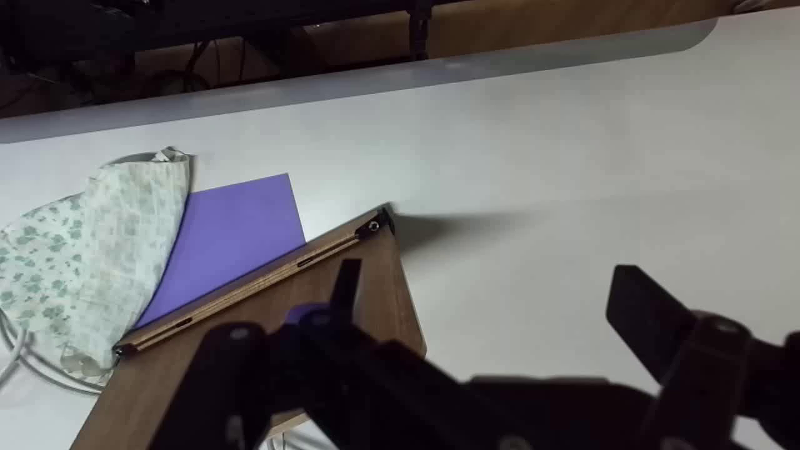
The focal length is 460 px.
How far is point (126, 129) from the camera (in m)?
0.598
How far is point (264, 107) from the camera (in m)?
0.592
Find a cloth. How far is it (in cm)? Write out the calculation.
Location: (87, 245)
Opposite edges: (32, 210), (158, 281)
Size in the image = sqrt((158 - 32)^2 + (281 - 210)^2) = 145 px
True size ≈ 18.6 cm
Distance from the camera = focal length * true size / size in the image = 460 * 18.6 / 145 = 59.0 cm
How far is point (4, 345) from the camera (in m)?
0.632
